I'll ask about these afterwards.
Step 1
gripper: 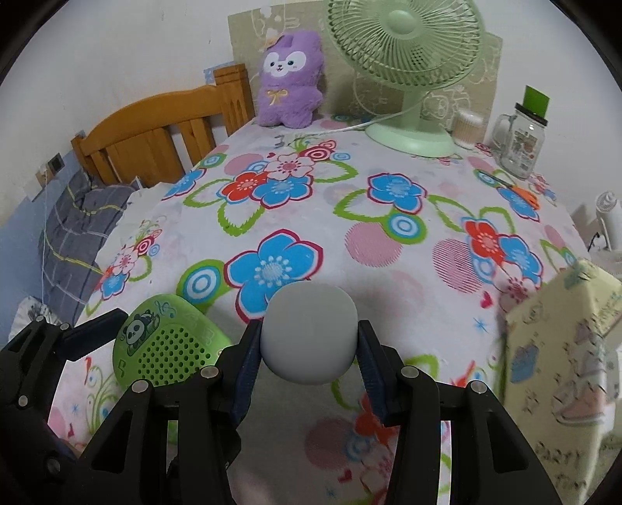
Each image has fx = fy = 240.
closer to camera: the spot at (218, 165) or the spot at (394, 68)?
the spot at (394, 68)

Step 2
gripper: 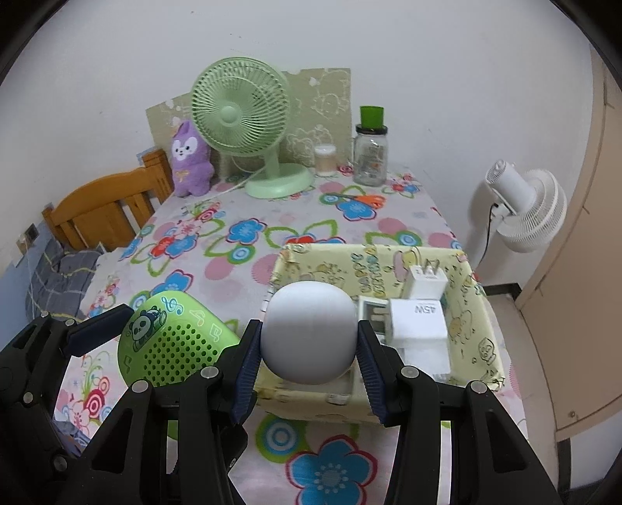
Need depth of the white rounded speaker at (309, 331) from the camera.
~4.2 inches

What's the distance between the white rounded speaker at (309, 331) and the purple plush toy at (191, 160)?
~23.5 inches

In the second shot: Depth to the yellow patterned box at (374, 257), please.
~9.2 inches

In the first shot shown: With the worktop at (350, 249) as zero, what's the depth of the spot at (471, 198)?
~1.7 inches

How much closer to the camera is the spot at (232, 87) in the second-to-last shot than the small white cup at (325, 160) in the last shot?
5.6 inches

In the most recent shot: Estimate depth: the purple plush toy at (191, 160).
~20.5 inches

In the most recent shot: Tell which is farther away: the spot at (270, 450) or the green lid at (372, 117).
the green lid at (372, 117)

